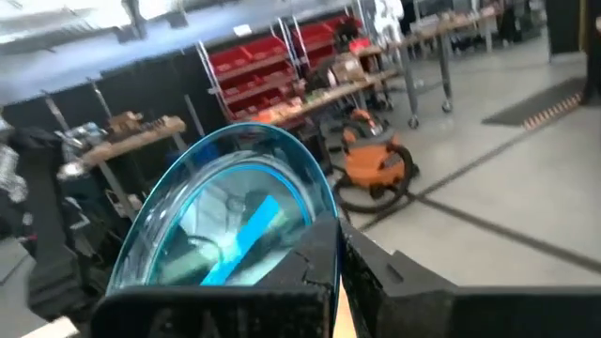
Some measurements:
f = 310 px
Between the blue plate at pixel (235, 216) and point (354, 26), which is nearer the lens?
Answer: That's the blue plate at pixel (235, 216).
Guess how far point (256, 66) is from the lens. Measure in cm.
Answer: Roughly 369.8 cm.
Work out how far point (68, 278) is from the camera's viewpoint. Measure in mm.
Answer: It's roughly 435 mm from the lens.
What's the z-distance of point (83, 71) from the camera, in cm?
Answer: Somewhere near 386.2 cm.
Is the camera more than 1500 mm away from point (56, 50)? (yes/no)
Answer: Yes.
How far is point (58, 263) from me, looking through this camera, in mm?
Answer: Roughly 437 mm from the viewpoint.
